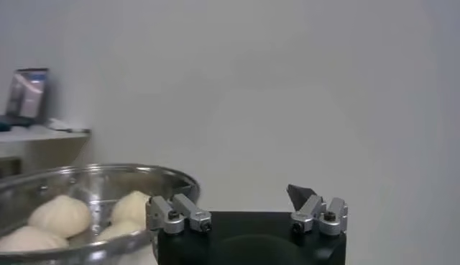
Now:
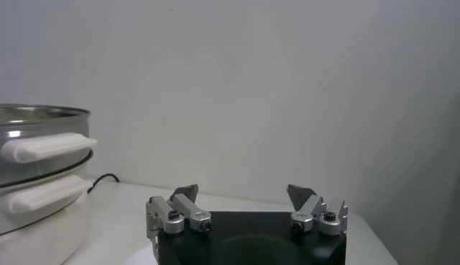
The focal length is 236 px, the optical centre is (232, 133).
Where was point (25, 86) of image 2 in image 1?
[150, 130]
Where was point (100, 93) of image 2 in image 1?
[212, 144]
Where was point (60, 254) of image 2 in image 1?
out of view
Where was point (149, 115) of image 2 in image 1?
[261, 173]
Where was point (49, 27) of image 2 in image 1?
[172, 79]
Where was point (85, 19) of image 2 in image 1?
[203, 69]
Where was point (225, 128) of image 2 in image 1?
[359, 203]
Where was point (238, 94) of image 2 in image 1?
[383, 161]
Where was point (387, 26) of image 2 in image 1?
out of view
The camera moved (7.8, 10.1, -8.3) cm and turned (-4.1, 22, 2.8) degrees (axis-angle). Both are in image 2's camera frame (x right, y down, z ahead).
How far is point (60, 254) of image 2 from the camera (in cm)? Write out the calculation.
In image 1: out of view, so can't triangulate
Depth ≈ 33.8 cm
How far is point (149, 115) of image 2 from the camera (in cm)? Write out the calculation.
In image 1: (261, 173)
Lens distortion: small
Without the rotation = (261, 173) rotated by (4.1, -22, -2.8) degrees = (171, 157)
Parallax in y = 157 - 115 = 42 px
Pixels from centre = 157 - 133 = 24 px
Depth = (focal length × move down - pixels from centre × move ahead) / parallax = (236 × 10.1 - 24 × (-8.3)) / 42 = (2383.6 - (-199.2)) / 42 = 2582.8 / 42 = 61.5 cm
